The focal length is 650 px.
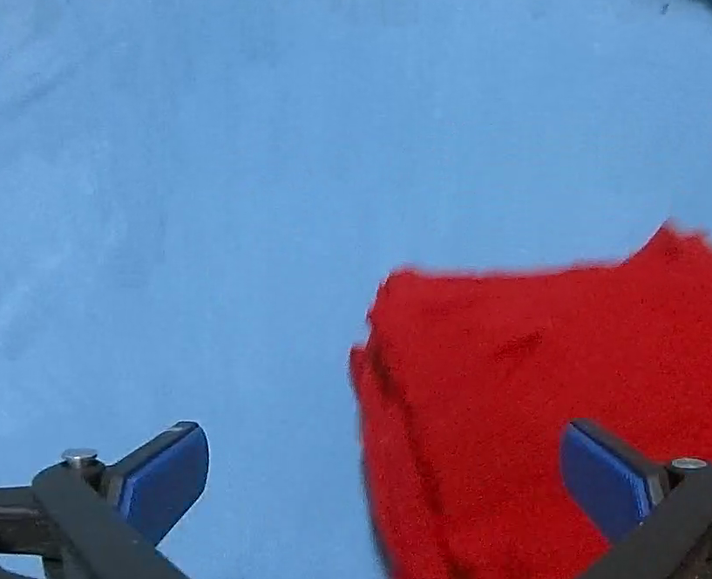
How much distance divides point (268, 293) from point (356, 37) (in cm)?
39.8

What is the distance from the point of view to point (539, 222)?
1.290 feet

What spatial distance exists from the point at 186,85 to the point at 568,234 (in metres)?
0.344

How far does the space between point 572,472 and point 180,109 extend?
1.479ft

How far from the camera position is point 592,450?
0.122 meters

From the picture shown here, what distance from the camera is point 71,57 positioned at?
586mm

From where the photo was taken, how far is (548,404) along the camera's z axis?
0.243 m

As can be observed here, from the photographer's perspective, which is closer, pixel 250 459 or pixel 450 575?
pixel 450 575

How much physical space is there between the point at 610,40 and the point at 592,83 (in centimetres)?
16.6

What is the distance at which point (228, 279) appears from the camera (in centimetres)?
34.1

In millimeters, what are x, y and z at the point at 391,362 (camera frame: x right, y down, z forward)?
(14, 29, 260)

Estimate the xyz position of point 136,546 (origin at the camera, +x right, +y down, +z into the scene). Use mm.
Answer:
(-29, 33, 76)

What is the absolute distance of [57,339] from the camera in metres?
0.301

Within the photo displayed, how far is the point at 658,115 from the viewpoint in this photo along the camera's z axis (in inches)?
21.07

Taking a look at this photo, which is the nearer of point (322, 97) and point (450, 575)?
point (450, 575)

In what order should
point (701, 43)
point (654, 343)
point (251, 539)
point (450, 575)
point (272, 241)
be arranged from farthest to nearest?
1. point (701, 43)
2. point (272, 241)
3. point (654, 343)
4. point (251, 539)
5. point (450, 575)

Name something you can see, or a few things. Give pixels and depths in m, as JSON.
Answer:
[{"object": "red garment", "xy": [576, 377], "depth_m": 0.253}, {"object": "bed", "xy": [219, 167], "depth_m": 0.427}]

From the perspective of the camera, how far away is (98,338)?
0.995 ft
